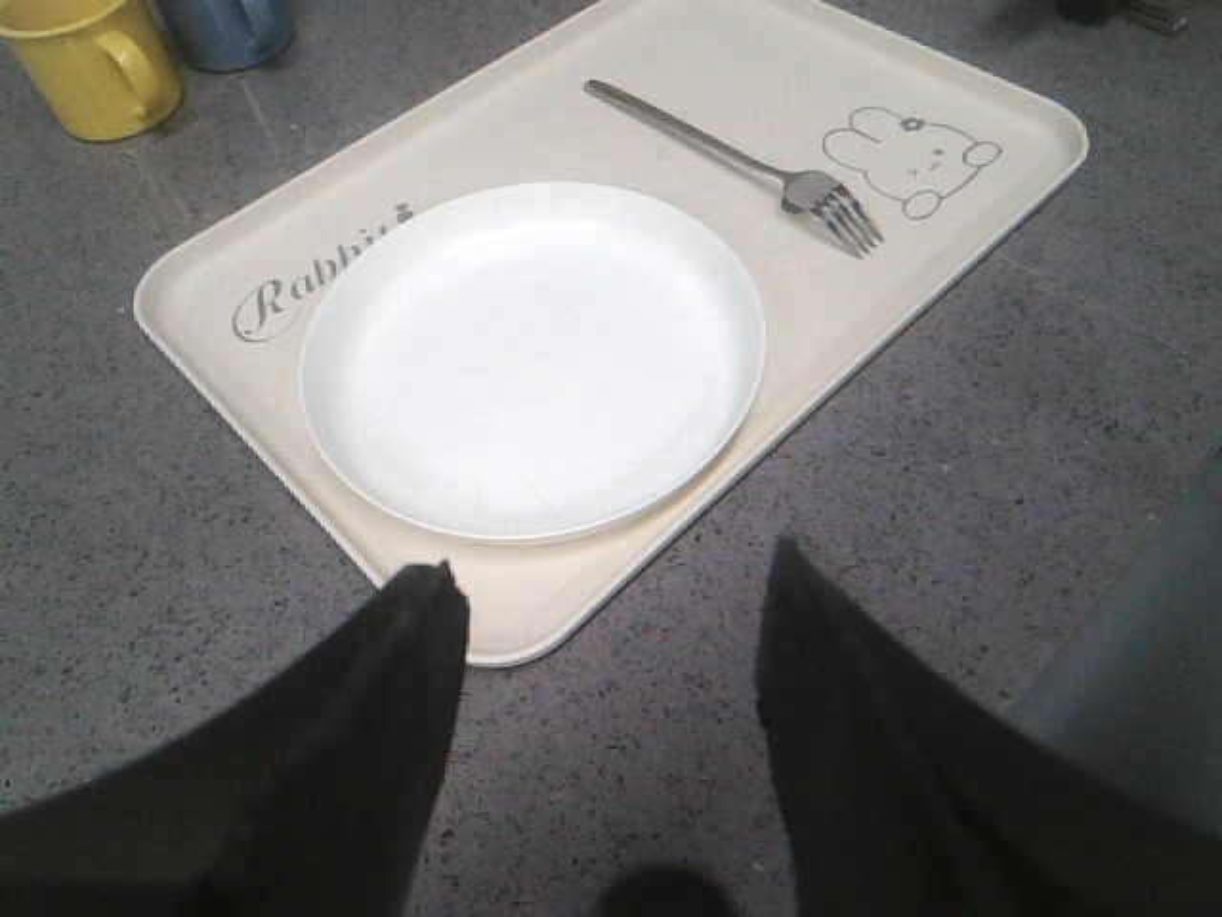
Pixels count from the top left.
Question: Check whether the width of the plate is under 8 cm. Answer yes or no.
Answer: No.

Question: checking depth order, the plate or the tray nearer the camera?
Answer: The plate.

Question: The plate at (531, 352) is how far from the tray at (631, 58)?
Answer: Around 21.6 cm.

